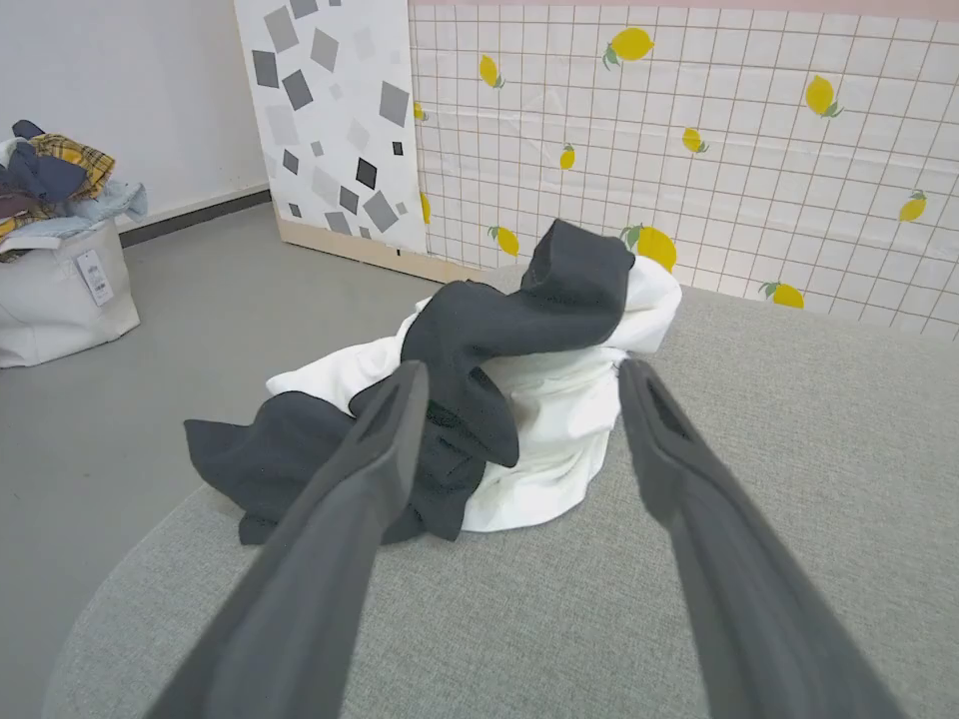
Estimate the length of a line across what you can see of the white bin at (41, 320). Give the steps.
Real size ≈ 22.3 cm
Opposite edges: (19, 257), (55, 357)
Size in the image = √((55 - 19)² + (357 - 257)²) = 106 px
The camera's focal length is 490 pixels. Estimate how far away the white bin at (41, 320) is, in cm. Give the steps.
Depth = focal length · real size / size in the image = 490 · 22.3 / 106 = 103.1 cm
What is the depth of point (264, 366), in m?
1.033
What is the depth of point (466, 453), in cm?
22.3
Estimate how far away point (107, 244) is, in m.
1.083
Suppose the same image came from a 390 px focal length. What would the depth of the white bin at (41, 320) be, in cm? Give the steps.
Depth = focal length · real size / size in the image = 390 · 22.3 / 106 = 82.0 cm
